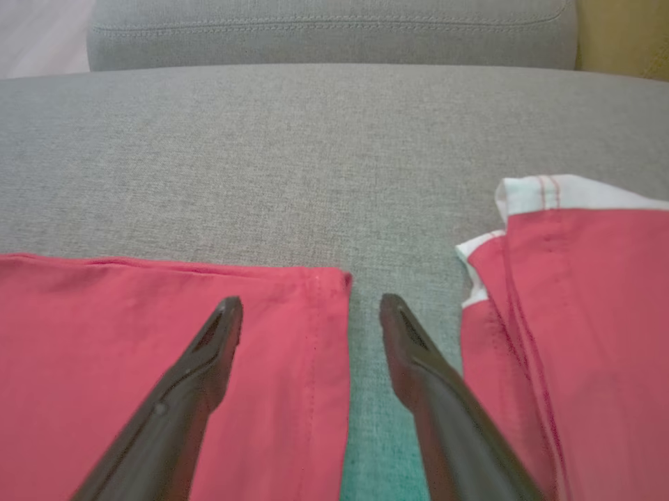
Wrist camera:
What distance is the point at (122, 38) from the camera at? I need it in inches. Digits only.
14.4
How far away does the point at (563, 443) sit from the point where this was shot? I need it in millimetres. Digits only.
84
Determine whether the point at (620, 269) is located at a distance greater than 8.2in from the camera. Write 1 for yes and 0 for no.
0
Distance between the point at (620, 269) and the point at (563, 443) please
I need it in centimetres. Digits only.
5.9
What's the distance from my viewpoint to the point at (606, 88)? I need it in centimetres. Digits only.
23.8
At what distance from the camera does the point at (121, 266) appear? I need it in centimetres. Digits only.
13.8
